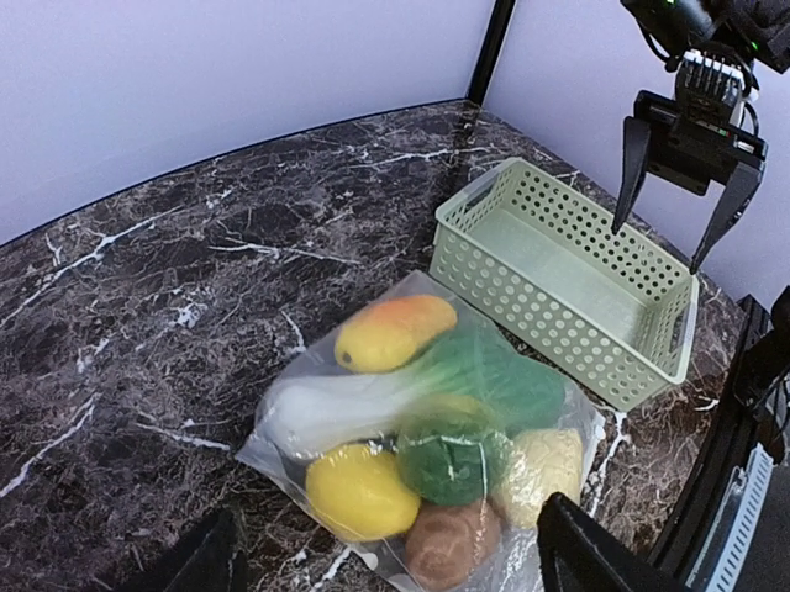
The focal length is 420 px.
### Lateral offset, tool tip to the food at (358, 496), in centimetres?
Maybe 2 cm to the left.

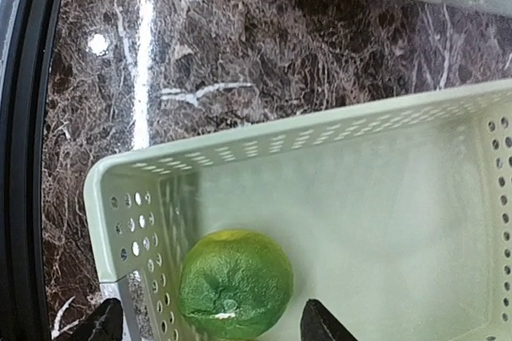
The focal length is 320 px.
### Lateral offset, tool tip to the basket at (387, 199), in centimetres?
Maybe 13 cm to the right.

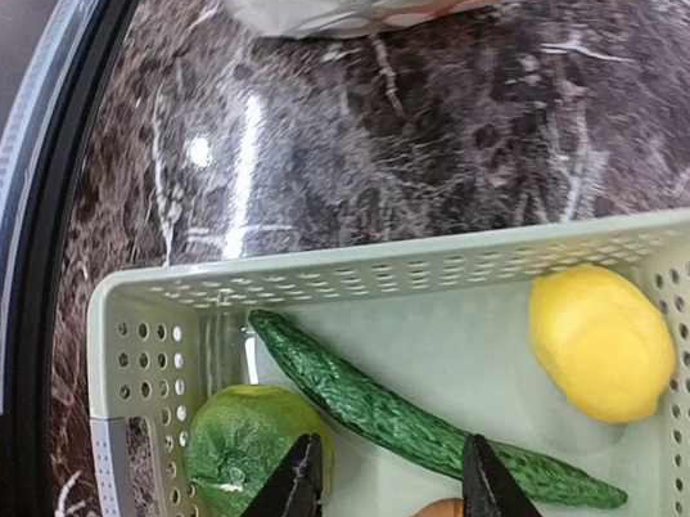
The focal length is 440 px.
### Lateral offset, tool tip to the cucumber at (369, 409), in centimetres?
Maybe 1 cm to the left.

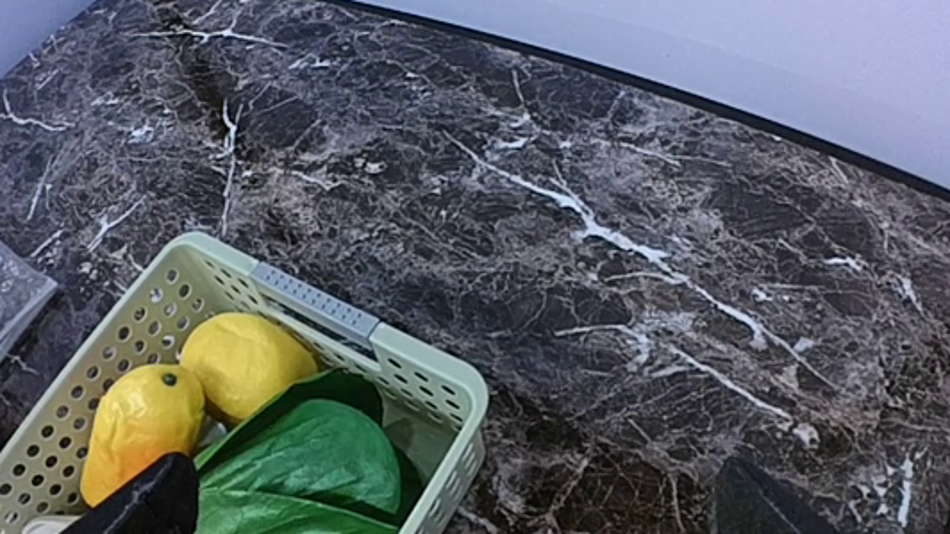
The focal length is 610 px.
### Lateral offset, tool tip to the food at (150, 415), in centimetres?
Maybe 15 cm to the left.

